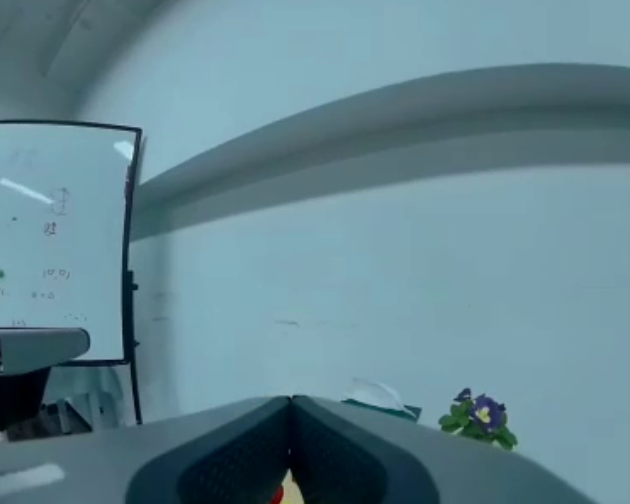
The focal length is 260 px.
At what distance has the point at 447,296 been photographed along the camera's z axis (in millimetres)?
528

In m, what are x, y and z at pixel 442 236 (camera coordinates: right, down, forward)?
(0.285, -0.036, 0.549)

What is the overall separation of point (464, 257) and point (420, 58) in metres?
0.427

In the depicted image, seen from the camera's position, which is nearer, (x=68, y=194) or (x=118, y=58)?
(x=68, y=194)

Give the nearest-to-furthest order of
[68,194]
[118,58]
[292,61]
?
[292,61] → [68,194] → [118,58]

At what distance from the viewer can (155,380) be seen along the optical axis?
901 millimetres

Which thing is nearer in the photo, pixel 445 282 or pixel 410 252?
pixel 445 282

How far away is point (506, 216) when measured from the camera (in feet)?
1.623

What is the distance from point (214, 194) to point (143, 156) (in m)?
0.350

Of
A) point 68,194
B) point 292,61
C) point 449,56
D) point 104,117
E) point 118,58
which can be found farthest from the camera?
point 118,58

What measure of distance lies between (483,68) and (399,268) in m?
0.454

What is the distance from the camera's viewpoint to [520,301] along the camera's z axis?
1.512 ft

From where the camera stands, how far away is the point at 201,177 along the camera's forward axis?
0.837 metres

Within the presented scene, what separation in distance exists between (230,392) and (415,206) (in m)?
0.772

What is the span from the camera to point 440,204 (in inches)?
22.02

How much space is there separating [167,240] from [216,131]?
0.525 m

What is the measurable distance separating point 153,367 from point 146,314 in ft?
0.767

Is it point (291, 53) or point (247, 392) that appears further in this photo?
point (247, 392)

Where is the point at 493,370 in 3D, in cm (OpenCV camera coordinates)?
(38.6, 24.6, 45.9)

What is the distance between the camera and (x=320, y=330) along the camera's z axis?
63.8cm

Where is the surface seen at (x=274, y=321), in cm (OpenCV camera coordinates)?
(-11.4, 19.7, 69.8)

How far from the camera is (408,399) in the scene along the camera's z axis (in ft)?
1.710

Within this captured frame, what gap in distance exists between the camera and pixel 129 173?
80.0 cm
